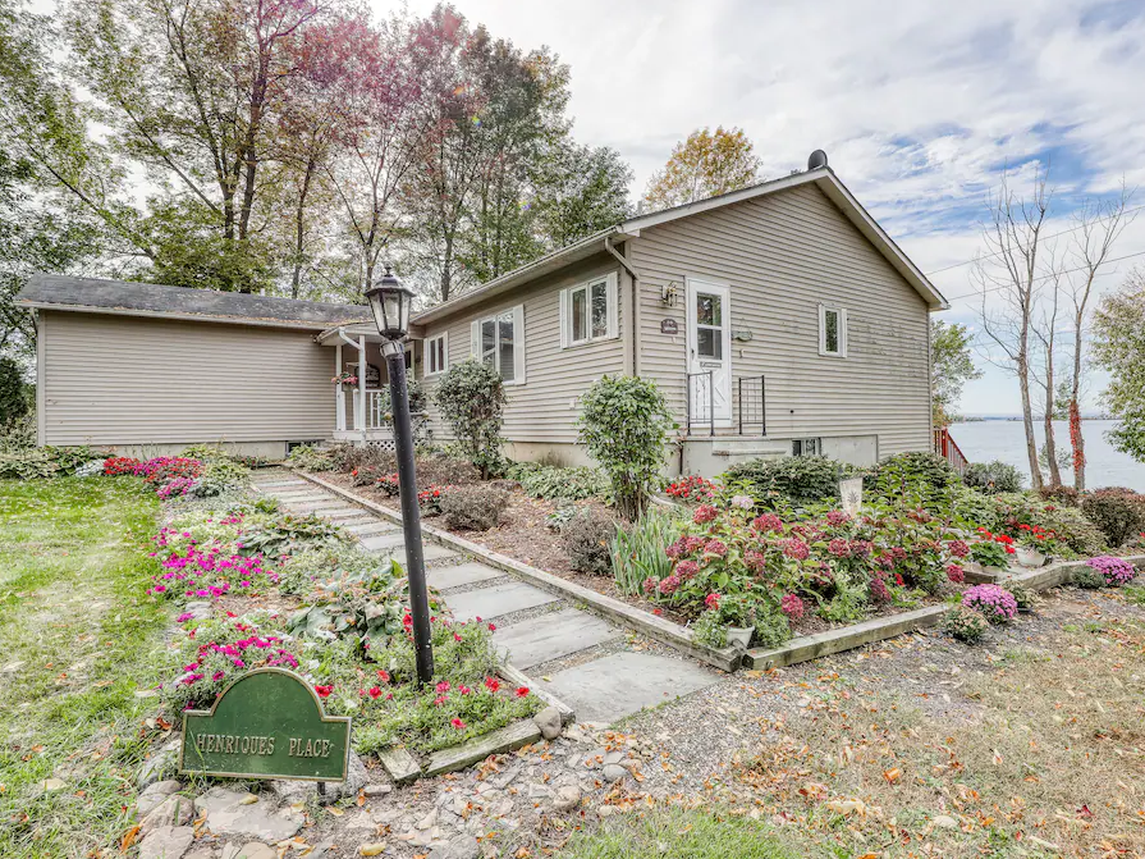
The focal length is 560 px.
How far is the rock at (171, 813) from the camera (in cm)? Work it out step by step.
Endpoints: (141, 820), (194, 810)
Real size ~ 18.7 cm
Size in pixels = sqrt((194 - 141)**2 + (820 - 810)**2) = 54 px
Depth = focal length * real size / size in pixels = 560 * 18.7 / 54 = 193.9 cm
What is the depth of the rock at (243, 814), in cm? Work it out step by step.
Endpoints: (195, 801), (303, 823)
Real size ~ 38.6 cm
Size in pixels = sqrt((303 - 195)**2 + (823 - 801)**2) = 110 px
Depth = focal length * real size / size in pixels = 560 * 38.6 / 110 = 196.5 cm
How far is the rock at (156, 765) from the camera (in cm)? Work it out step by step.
Endpoints: (137, 781), (181, 744)
Real size ~ 21.8 cm
Size in pixels = sqrt((181 - 137)**2 + (781 - 744)**2) = 57 px
Depth = focal length * real size / size in pixels = 560 * 21.8 / 57 = 214.2 cm
